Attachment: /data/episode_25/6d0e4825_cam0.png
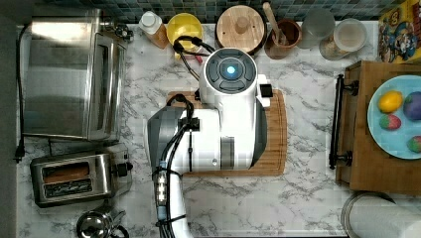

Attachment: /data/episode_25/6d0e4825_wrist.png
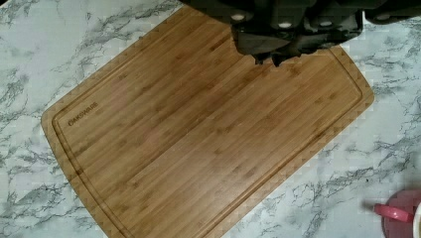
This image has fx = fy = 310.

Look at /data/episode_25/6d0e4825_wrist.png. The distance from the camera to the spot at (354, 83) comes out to 44.2 cm.
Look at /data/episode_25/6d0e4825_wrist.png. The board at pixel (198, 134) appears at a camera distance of 43.2 cm.
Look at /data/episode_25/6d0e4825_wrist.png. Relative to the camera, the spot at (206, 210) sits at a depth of 41.7 cm.
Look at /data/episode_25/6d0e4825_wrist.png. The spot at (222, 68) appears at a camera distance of 45.1 cm.
